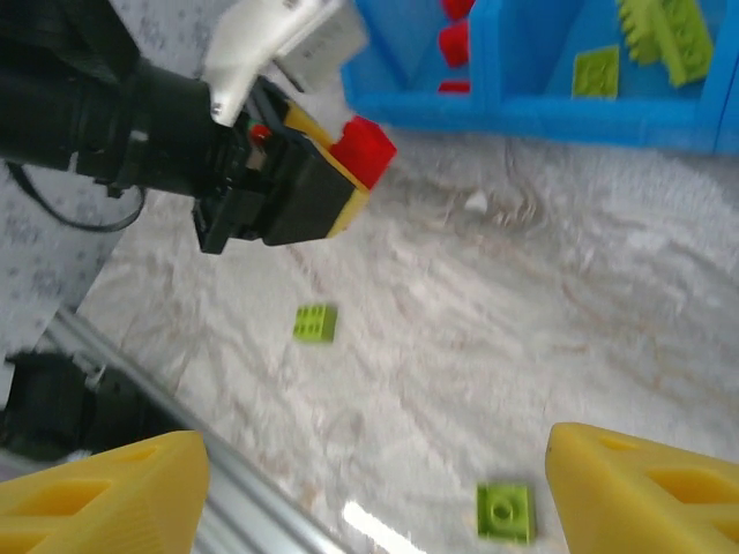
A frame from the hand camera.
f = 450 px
From the camera's point of view, is the red brick located at column 364, row 144 or the spot at column 596, row 186 farther away?
Answer: spot at column 596, row 186
what depth is the spot at column 389, row 95 at
Answer in millimetres. Just the number.
Answer: 412
Tell me the distance from the viewpoint to the spot at column 98, row 417. Answer in millimetres. Just the number.
Answer: 427
Compute the depth of the spot at column 513, row 252 in camera coordinates. Answer in millimetres. Just the number.
Answer: 354
Check which of the spot at column 320, row 124 and the spot at column 495, row 424 is farther from the camera.
Answer: spot at column 320, row 124
How far apart are the red brick located at column 364, row 144 and the spot at column 513, row 252 in real space, point to point? Answer in millimetres. Just the number.
Answer: 157
